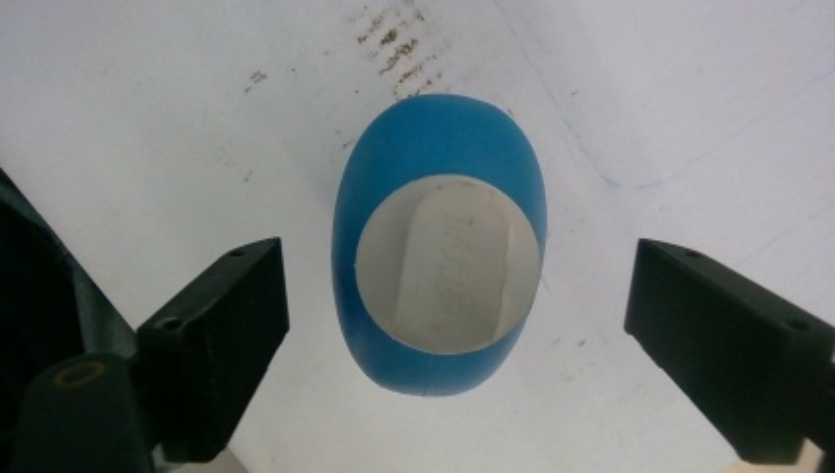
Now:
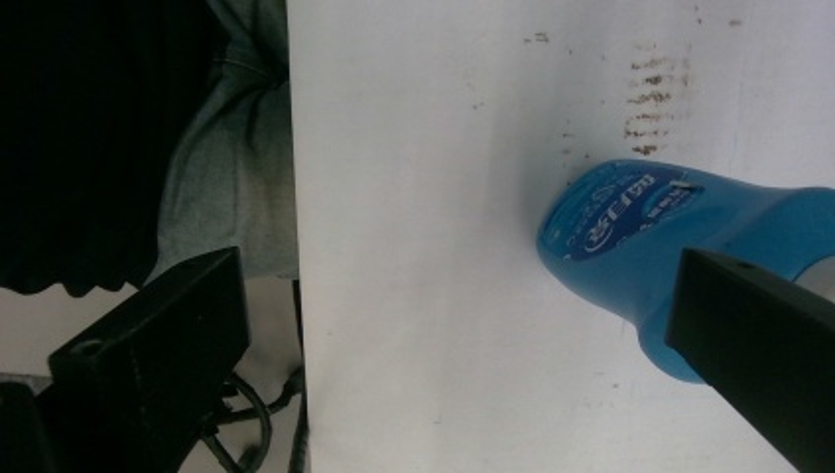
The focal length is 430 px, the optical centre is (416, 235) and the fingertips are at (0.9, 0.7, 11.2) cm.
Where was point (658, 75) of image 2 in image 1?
[390, 30]
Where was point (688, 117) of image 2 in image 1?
[449, 46]
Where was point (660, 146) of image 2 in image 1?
[444, 91]
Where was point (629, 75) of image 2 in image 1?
[362, 50]
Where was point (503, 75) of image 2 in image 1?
[250, 134]
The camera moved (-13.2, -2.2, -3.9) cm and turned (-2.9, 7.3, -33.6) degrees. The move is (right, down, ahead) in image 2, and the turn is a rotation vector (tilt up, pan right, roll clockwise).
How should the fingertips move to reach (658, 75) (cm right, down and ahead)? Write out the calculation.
Same point in image 1: (390, 30)
Lens distortion: small
Without the rotation = (390, 30) rotated by (2.9, -7.3, 33.6) degrees = (464, 9)
Parallax in x = 464 - 658 = -194 px
Pixels from centre = 464 - 416 = 48 px
Depth = (focal length * move right - pixels from centre * move ahead) / parallax = (430 * (-13.2) - 48 * (-3.9)) / (-194) = (-5676 - (-187.2)) / (-194) = -5488.8 / (-194) = 28.3 cm
Right of the camera ≈ 16.1 cm
Down from the camera ≈ -10.6 cm
Offset = (right, down, depth) - fingertips = (16.1, -10.6, 28.3) - (0.9, 0.7, 11.2) = (15.2, -11.3, 17.1) cm
Is that point where the fingertips would close? no
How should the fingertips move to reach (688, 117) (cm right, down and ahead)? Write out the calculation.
Same point in image 1: (449, 46)
Lens distortion: small
Without the rotation = (449, 46) rotated by (2.9, -7.3, 33.6) degrees = (503, 59)
Parallax in x = 503 - 688 = -185 px
Pixels from centre = 503 - 416 = 87 px
Depth = (focal length * move right - pixels from centre * move ahead) / parallax = (430 * (-13.2) - 87 * (-3.9)) / (-185) = (-5676 - (-339.3)) / (-185) = -5336.7 / (-185) = 28.8 cm
Right of the camera ≈ 18.4 cm
Down from the camera ≈ -8.1 cm
Offset = (right, down, depth) - fingertips = (18.4, -8.1, 28.8) - (0.9, 0.7, 11.2) = (17.5, -8.8, 17.6) cm
Is that point where the fingertips would close? no
